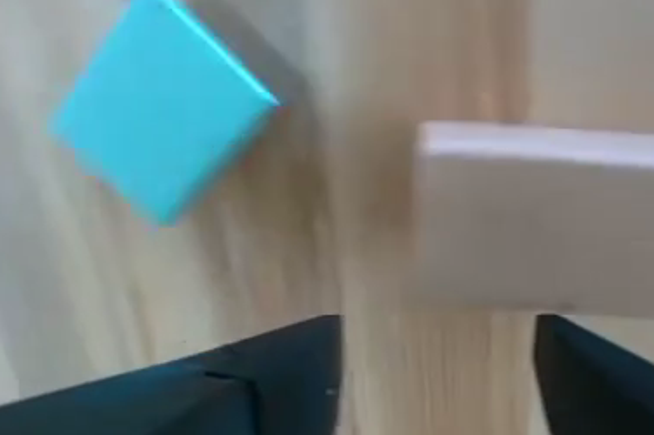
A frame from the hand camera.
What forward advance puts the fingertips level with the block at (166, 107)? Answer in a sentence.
The forward distance from the fingertips along the tool axis to the block at (166, 107) is 0.9 centimeters.

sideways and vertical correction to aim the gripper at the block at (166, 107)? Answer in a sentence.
Relative to where the gripper currently aims, the block at (166, 107) lies 5.1 centimeters left and 4.4 centimeters up.

